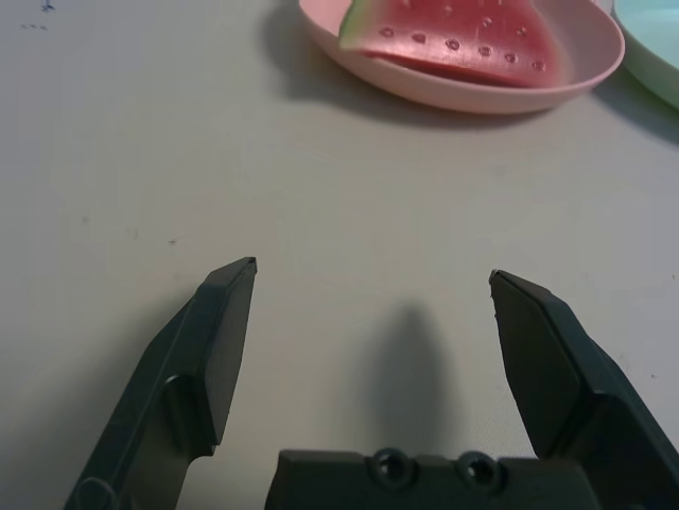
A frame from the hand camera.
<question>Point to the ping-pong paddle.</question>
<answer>I don't see the ping-pong paddle anywhere in the frame.</answer>
<question>Do you see a pink plate anywhere? Reply YES or NO.</question>
<answer>YES</answer>
<question>Measured from the camera, is the spot at pixel (436,242) farther than the spot at pixel (655,159)? Reply YES or NO.</question>
<answer>NO</answer>
<question>Please tell me the depth of the spot at pixel (161,164) as seen from the camera. Use a full sentence.</question>
<answer>The spot at pixel (161,164) appears at a camera distance of 18cm.</answer>
